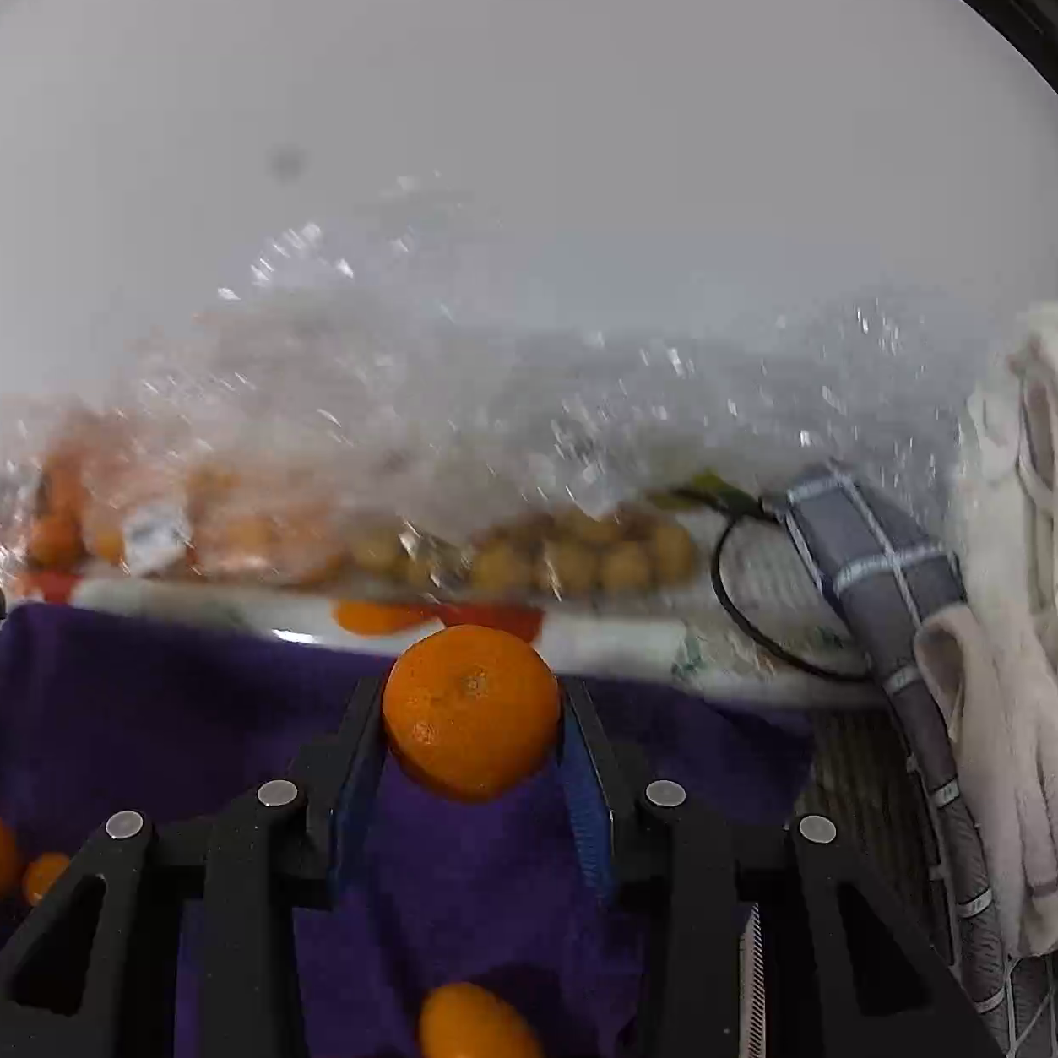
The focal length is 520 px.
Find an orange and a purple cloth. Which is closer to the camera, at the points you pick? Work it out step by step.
Orange: at (472, 712), depth ≈ 10.1 cm
Purple cloth: at (141, 706), depth ≈ 19.4 cm
Compare the depths: 10.1 < 19.4
Answer: orange
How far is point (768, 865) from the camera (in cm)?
6.2
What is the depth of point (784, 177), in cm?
16.0
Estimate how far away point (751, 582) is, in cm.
19.6
